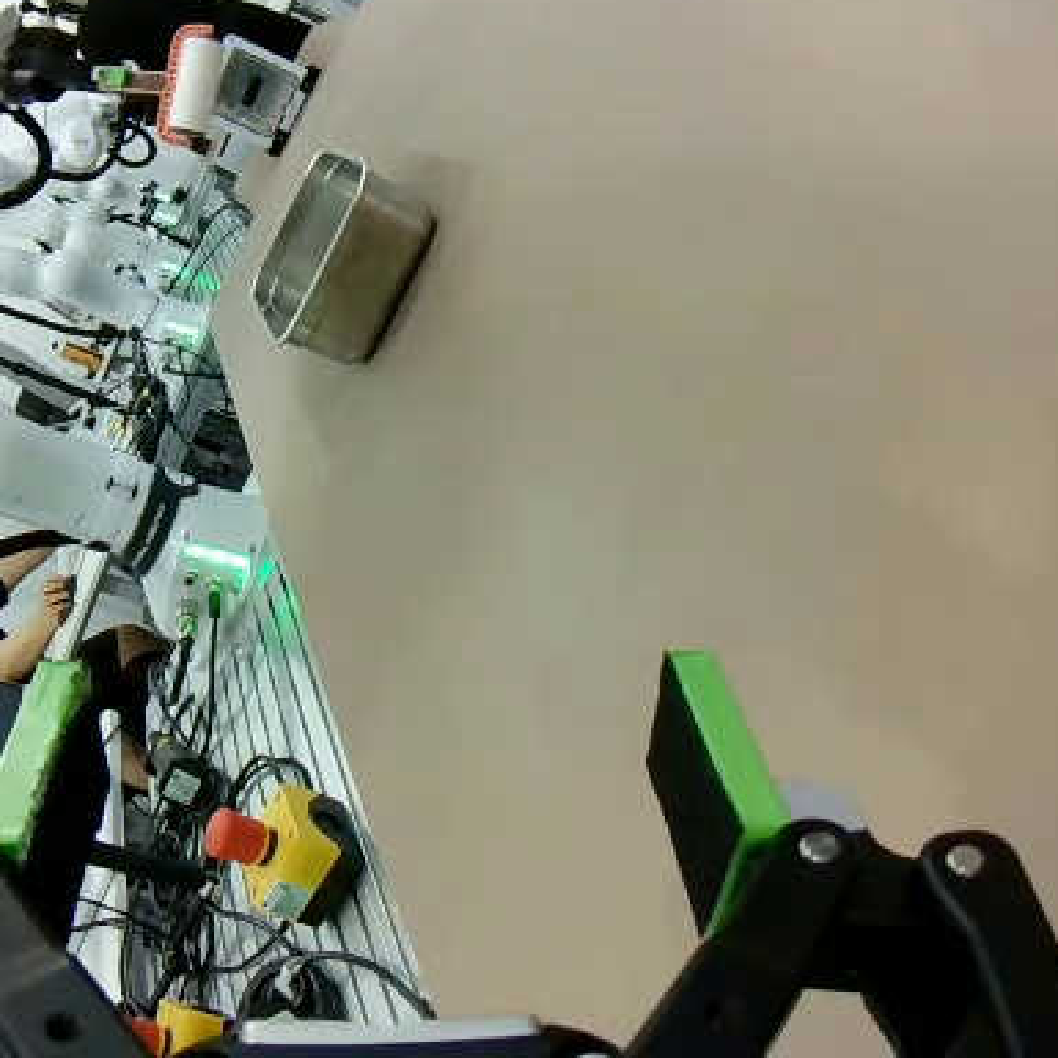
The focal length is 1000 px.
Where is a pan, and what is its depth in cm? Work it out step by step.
Pixel: (342, 254)
Endpoints: (299, 347), (383, 180)
Size in pixels = sqrt((383 - 299)^2 + (347 - 180)^2) = 187 px
True size ≈ 11.2 cm
Distance = focal length * true size / size in pixels = 1000 * 11.2 / 187 = 59.9 cm
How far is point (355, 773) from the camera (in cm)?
42.7
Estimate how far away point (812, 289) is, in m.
0.287
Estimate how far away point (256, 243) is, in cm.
111.6
